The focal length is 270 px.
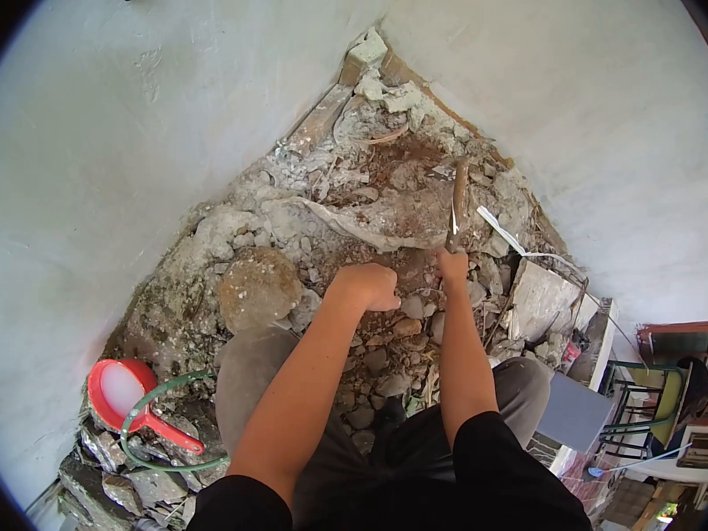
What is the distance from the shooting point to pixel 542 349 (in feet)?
2.304

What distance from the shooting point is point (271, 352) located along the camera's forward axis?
11.89 inches

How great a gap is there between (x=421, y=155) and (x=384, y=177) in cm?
12.5

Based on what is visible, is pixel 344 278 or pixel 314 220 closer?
pixel 344 278

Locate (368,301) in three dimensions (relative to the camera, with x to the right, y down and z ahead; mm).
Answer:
(17, 42, 313)

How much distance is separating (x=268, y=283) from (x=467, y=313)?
37.0cm

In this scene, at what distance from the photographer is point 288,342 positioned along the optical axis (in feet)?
1.064

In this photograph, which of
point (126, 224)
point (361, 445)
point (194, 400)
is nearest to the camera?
point (126, 224)

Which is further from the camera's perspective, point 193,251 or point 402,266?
point 402,266

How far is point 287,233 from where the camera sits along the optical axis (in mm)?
605

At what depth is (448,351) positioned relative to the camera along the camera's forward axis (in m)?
0.407

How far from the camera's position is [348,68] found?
59.7cm

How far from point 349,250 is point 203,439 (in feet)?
1.950

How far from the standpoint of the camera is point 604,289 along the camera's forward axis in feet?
2.584

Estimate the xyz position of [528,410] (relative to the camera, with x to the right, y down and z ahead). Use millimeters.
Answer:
(287, 240, 334)

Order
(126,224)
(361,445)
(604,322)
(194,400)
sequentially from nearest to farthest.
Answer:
1. (126,224)
2. (194,400)
3. (361,445)
4. (604,322)

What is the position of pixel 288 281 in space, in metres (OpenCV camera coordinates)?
(-0.129, 0.031, 0.524)

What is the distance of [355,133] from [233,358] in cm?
69.6

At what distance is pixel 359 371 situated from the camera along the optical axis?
0.664m

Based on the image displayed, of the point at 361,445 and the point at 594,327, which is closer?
the point at 361,445

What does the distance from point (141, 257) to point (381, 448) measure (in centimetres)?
67.4

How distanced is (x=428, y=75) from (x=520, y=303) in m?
0.721

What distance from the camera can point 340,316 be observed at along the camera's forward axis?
0.967ft
